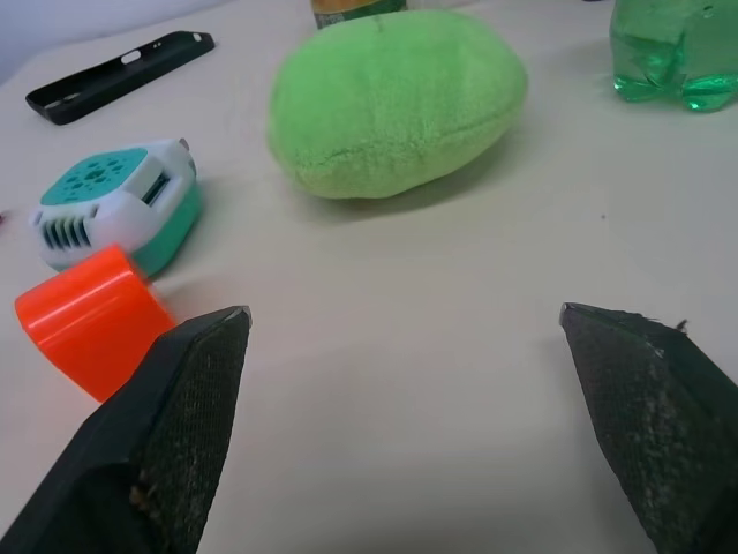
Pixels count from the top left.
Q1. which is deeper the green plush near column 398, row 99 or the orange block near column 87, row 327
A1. The green plush

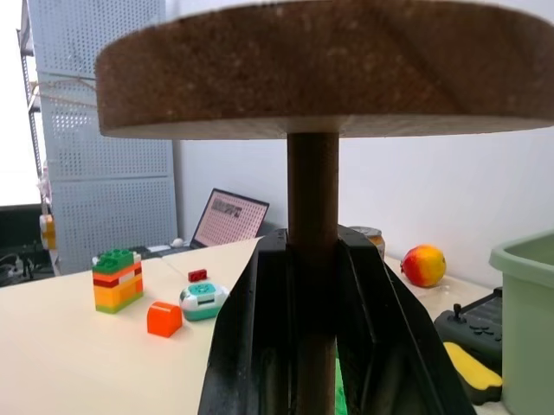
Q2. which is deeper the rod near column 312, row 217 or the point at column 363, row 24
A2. The rod near column 312, row 217

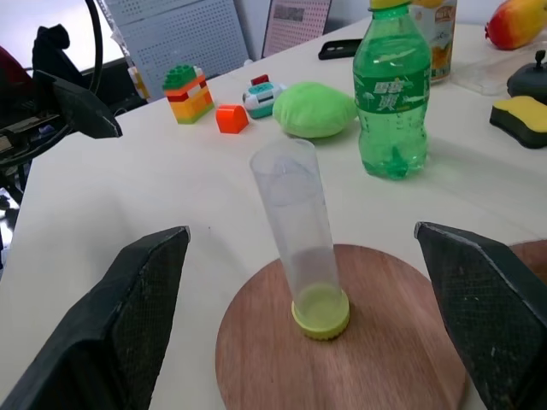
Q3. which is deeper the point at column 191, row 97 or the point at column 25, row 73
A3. The point at column 191, row 97

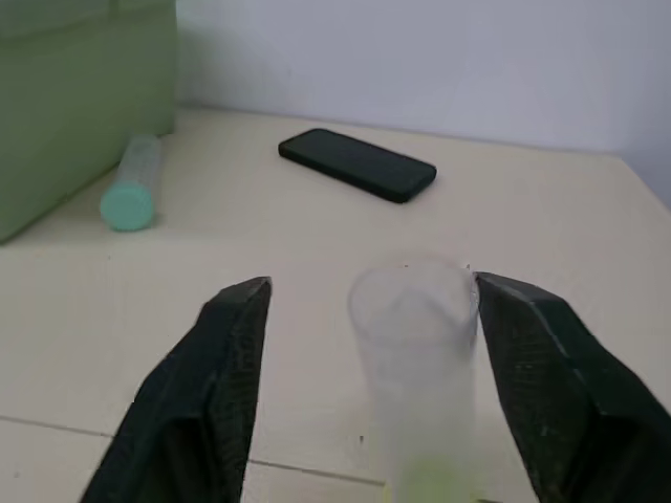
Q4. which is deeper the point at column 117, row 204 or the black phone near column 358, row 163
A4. The black phone near column 358, row 163

